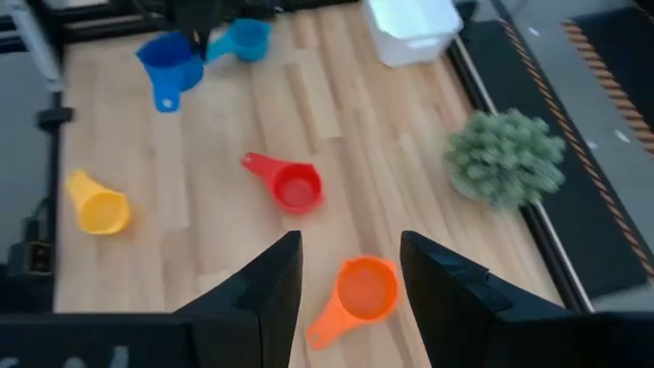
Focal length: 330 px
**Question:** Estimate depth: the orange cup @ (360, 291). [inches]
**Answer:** 18.6 inches.

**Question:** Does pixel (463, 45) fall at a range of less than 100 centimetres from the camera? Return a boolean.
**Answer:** True

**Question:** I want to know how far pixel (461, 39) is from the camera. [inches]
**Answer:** 26.4 inches.

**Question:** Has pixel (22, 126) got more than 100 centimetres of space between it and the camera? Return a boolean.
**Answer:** False

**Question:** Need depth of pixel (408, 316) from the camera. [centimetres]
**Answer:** 48.0 centimetres.

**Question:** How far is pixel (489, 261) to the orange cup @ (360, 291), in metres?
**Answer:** 0.215 metres.

